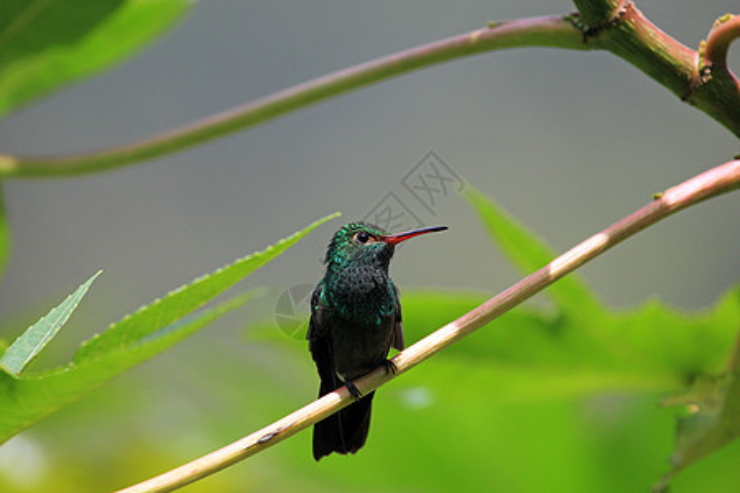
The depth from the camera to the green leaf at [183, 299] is 41.1 cm.
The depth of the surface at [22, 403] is 41.3 cm.
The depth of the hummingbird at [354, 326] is 44.0 cm.
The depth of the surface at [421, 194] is 39.0 cm.
